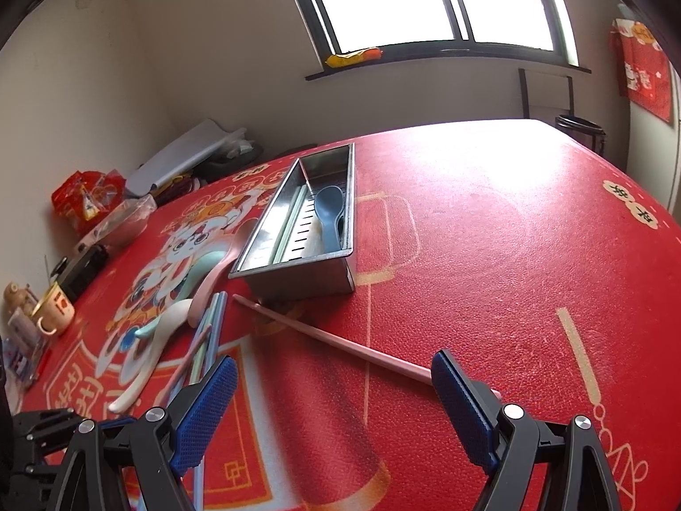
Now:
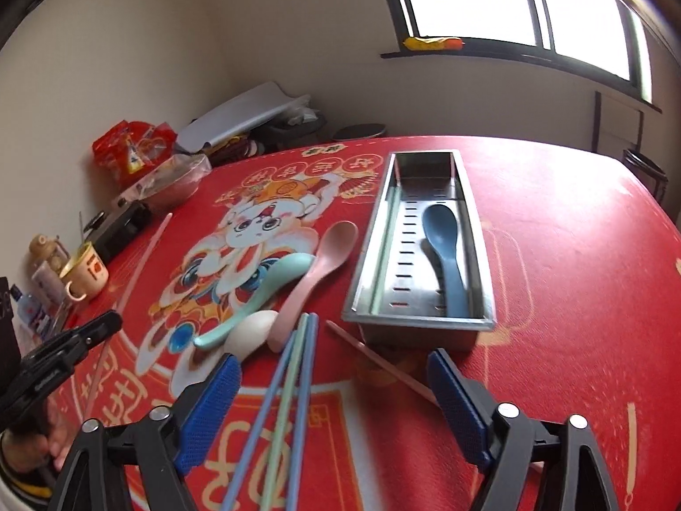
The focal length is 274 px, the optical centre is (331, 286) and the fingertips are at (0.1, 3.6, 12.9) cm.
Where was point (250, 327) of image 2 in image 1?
[174, 312]
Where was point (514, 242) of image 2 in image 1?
[405, 201]
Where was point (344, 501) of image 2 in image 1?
[242, 439]
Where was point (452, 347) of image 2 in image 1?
[331, 289]
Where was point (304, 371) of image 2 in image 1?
[212, 337]
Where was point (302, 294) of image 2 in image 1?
[213, 277]
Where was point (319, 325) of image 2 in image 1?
[227, 300]
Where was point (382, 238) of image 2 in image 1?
[283, 224]
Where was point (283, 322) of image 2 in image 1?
[196, 302]
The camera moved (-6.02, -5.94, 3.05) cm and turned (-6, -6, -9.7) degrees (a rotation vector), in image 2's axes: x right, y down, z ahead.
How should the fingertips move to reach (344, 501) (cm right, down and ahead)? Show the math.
Match in image 1: (242, 439)
Lens distortion: too large to triangulate
Depth ≈ 12.7 cm
Right of the camera ≈ 0.8 cm
Down from the camera ≈ 12.9 cm
From the fingertips = (right, down, depth) − fingertips = (0.8, 12.9, 12.7) − (0.1, 3.6, 12.9) = (0.7, 9.3, -0.2) cm
Between the fingers? no
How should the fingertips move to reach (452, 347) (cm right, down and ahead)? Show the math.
Match in image 1: (331, 289)
Lens distortion: too large to triangulate
Depth ≈ 17.2 cm
Right of the camera ≈ 8.4 cm
Down from the camera ≈ 4.2 cm
From the fingertips = (right, down, depth) − fingertips = (8.4, 4.2, 17.2) − (0.1, 3.6, 12.9) = (8.3, 0.6, 4.3) cm
Between the fingers? no
